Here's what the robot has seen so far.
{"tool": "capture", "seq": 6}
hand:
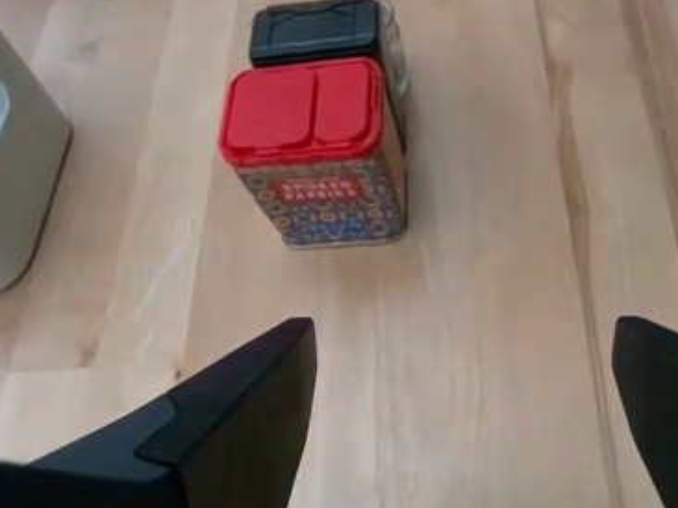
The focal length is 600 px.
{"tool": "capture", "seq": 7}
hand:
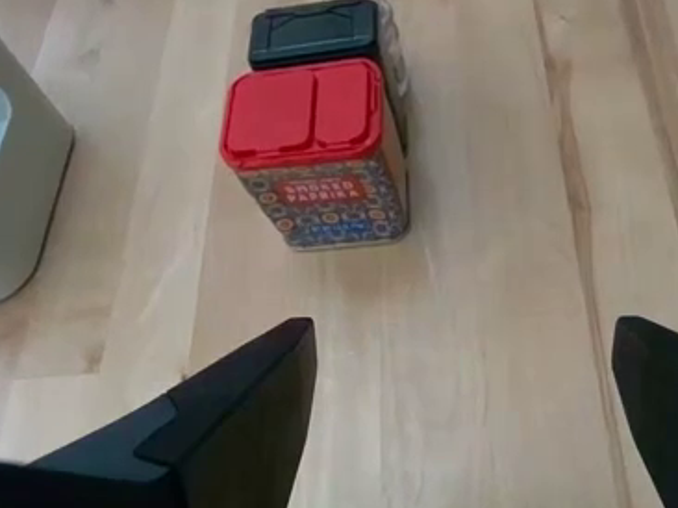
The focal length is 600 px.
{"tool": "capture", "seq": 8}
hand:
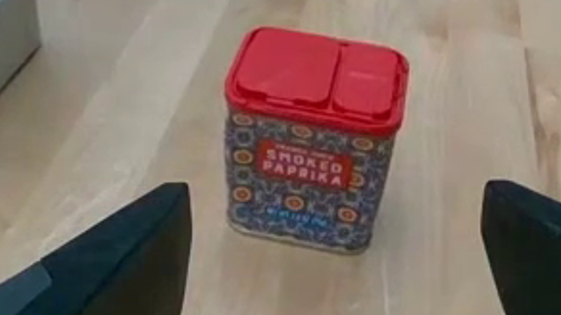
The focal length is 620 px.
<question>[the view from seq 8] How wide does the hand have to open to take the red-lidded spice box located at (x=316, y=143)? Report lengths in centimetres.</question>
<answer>6.2</answer>
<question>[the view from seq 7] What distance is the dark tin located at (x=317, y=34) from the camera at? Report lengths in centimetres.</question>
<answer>25.4</answer>
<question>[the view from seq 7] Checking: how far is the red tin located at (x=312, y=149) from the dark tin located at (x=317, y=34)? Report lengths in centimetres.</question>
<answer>5.7</answer>
